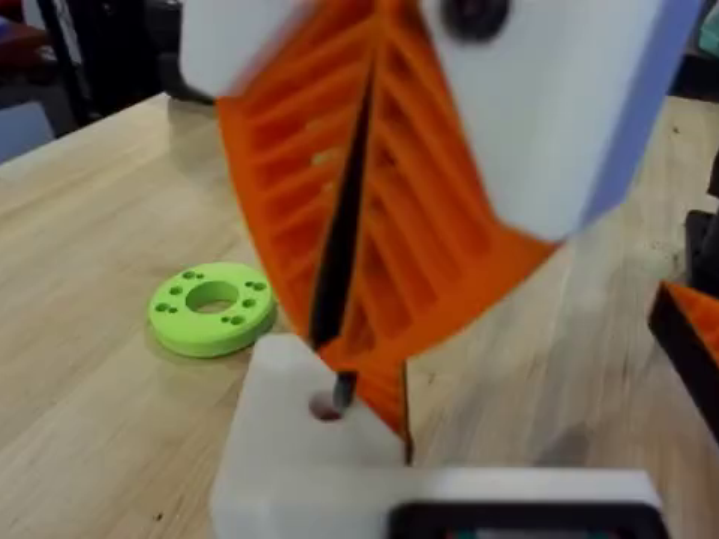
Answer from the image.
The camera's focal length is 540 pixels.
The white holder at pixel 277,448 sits 10.1 cm from the camera.
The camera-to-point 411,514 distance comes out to 9.4 cm.
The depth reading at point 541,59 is 8.1 cm.
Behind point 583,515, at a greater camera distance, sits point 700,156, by 58.2 cm.
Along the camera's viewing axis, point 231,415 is 35.1 cm out.
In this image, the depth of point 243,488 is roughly 11.1 cm.
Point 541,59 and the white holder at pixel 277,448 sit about 8.0 cm from each other.
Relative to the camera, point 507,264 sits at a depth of 10.0 cm.
